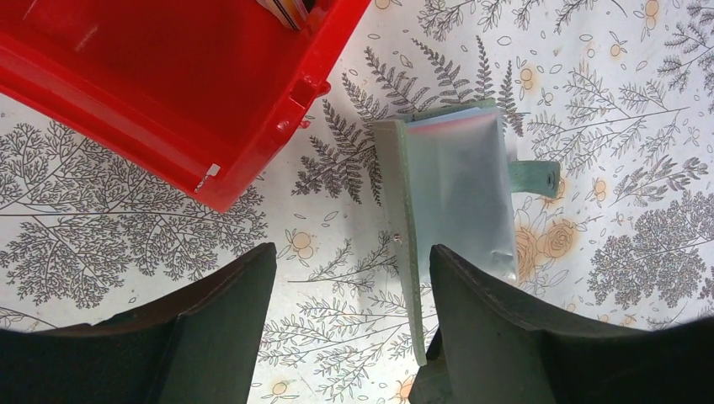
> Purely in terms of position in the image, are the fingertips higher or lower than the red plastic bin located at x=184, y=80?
Lower
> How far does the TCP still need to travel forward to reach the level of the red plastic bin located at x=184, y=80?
7.6 centimeters
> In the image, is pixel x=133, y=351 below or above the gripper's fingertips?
Below
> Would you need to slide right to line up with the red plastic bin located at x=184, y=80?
No
